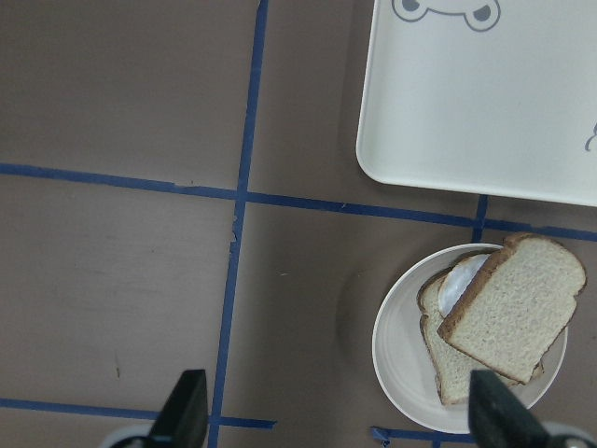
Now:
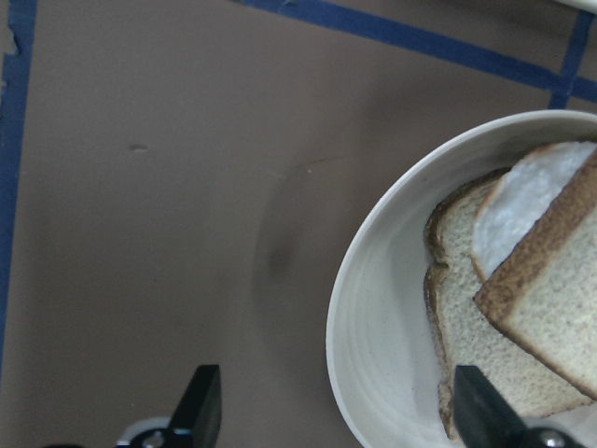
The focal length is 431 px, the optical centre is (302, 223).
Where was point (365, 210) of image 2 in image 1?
[386, 291]
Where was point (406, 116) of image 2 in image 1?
[401, 247]
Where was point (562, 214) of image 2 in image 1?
[470, 291]
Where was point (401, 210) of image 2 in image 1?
[402, 291]
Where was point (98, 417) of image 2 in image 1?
[267, 397]
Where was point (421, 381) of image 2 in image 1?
[425, 376]
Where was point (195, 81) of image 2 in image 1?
[306, 243]
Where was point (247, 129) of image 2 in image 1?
[329, 260]
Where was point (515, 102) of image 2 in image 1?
[454, 235]
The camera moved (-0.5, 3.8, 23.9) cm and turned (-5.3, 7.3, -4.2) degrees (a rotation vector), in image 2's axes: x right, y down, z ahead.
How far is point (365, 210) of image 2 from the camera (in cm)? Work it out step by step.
Same point in image 1: (386, 291)
Lens distortion: small
Without the rotation = (386, 291) rotated by (5.3, -7.3, 4.2) degrees = (326, 254)
Disparity in y = 254 − 210 = 44 px
Pixels from centre = 254 − 223 = 31 px
Depth = (focal length × move down − pixels from centre × move ahead) ÷ disparity = (431 × 3.8 − 31 × 23.9) ÷ 44 = (1637.8 − 740.9) ÷ 44 = 896.9 ÷ 44 = 20.4 cm
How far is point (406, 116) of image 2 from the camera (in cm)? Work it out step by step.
Same point in image 1: (401, 247)
Lens distortion: small
Without the rotation = (401, 247) rotated by (5.3, -7.3, 4.2) degrees = (344, 212)
Disparity in y = 212 − 116 = 96 px
Pixels from centre = 212 − 223 = -11 px
Depth = (focal length × move down − pixels from centre × move ahead) ÷ disparity = (431 × 3.8 − (-11) × 23.9) ÷ 96 = (1637.8 − (-262.9)) ÷ 96 = 1900.7 ÷ 96 = 19.8 cm
